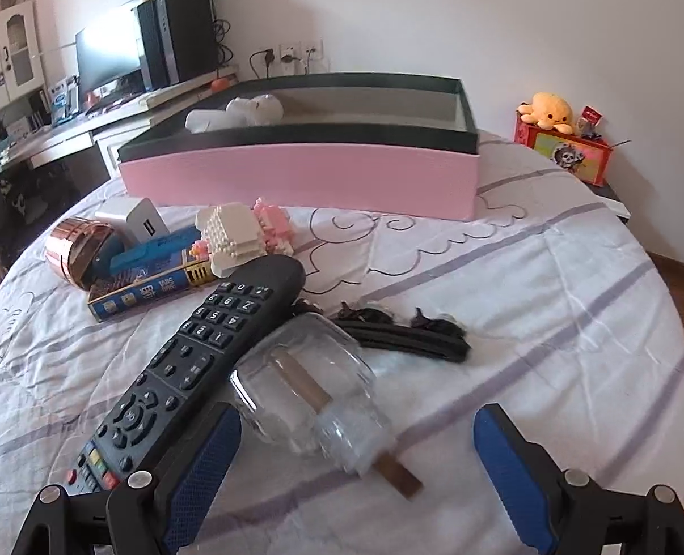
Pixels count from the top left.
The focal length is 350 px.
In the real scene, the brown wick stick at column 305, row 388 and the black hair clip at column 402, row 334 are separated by 4.4 centimetres, point to point.
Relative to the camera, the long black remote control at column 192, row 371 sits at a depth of 11.3 centimetres.
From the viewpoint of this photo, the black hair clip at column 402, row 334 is 13.2 centimetres away.
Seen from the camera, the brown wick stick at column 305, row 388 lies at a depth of 11.1 centimetres.
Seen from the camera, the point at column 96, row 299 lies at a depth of 15.9 centimetres.
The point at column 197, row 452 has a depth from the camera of 7.9 centimetres.
